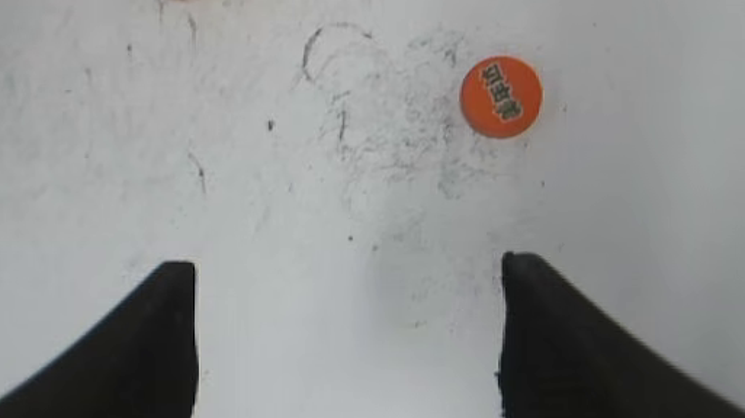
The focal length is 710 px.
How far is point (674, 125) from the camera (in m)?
0.252
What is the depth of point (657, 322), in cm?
24.5
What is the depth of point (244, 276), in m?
0.273
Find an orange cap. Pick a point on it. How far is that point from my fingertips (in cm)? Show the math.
Where the fingertips would meet: at (349, 316), depth ≈ 12.1 cm
Orange cap: at (503, 92), depth ≈ 25.2 cm
Forward = object depth − fingertip depth = 25.2 − 12.1 = 13.1 cm
Right of the fingertips ≈ 5.3 cm
Down from the fingertips ≈ -5.2 cm
Distance = √(forward² + right² + down²) = √(13.1² + 5.3² + (-5.2)²) = 15.1 cm
